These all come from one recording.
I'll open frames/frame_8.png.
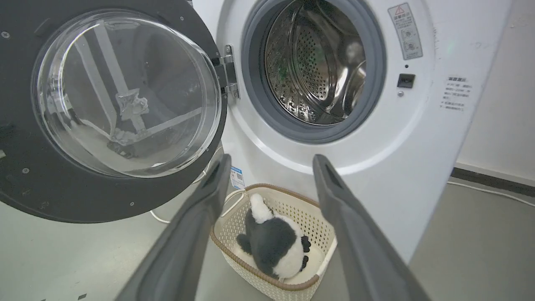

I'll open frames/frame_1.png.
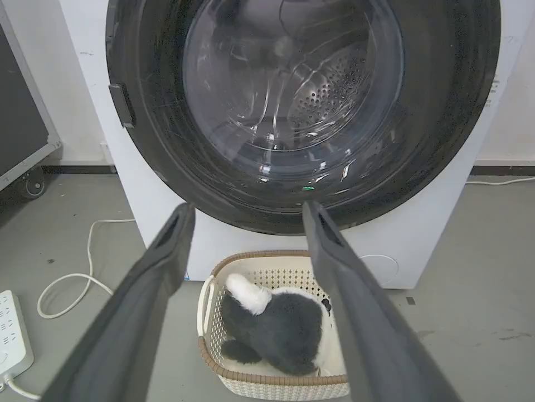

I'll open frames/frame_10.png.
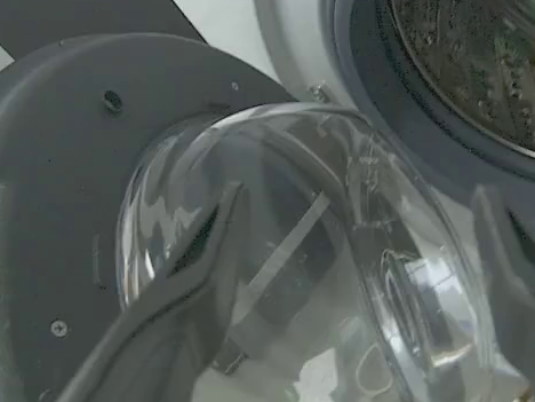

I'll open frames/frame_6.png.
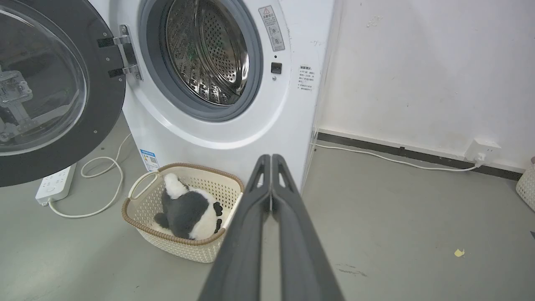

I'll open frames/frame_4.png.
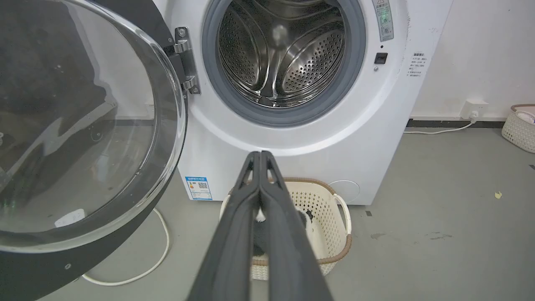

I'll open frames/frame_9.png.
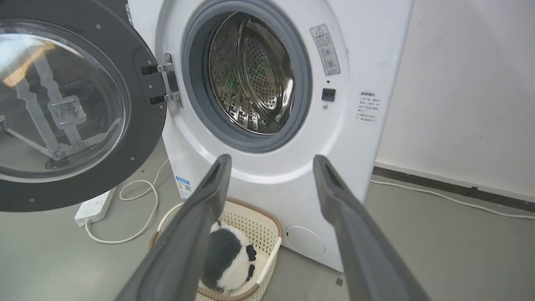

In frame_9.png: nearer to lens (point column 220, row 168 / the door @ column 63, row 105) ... Point column 220, row 168.
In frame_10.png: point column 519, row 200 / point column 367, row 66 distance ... 0.192 metres.
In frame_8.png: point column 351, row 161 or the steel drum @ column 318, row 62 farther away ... The steel drum @ column 318, row 62.
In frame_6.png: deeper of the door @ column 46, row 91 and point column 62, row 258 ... Point column 62, row 258.
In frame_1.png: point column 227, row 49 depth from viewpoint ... 0.388 metres.
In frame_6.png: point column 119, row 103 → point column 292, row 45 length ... 0.490 metres.
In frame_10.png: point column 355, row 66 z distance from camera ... 0.515 metres.
